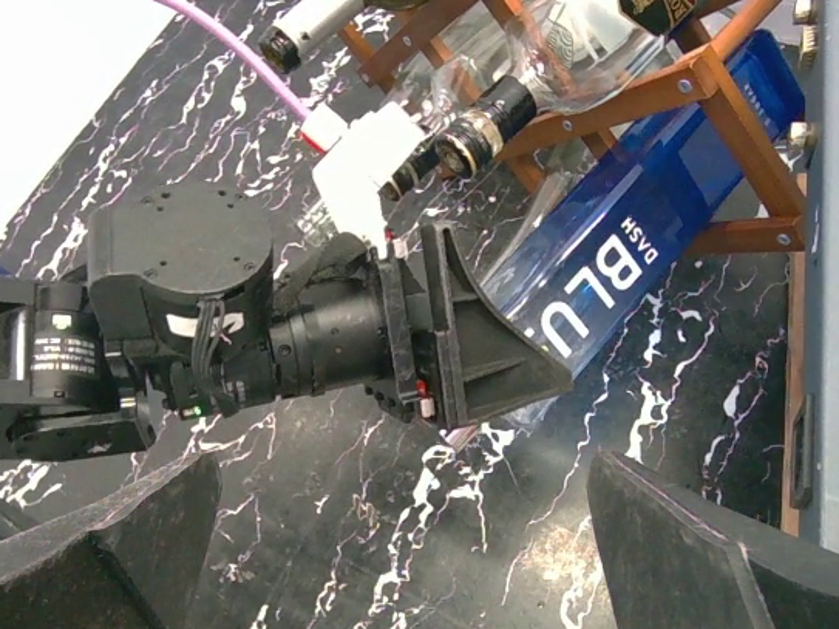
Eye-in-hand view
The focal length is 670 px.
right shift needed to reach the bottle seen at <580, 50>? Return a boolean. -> true
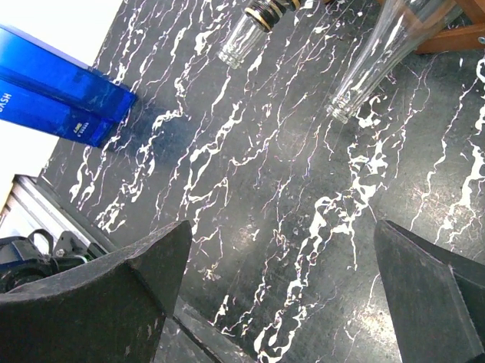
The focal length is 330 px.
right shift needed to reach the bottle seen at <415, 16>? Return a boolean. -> true
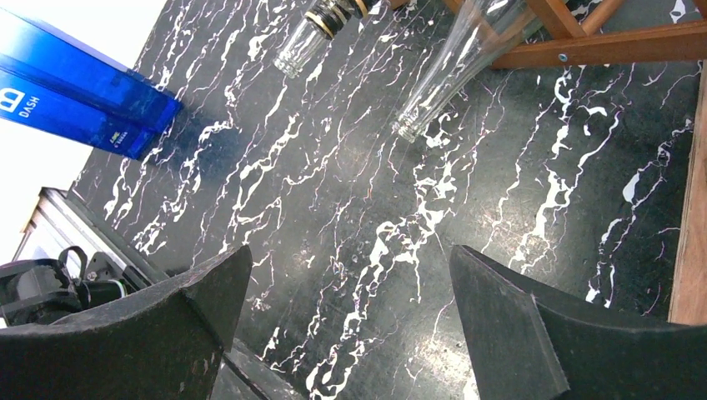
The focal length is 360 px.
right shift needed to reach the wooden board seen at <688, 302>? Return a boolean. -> true
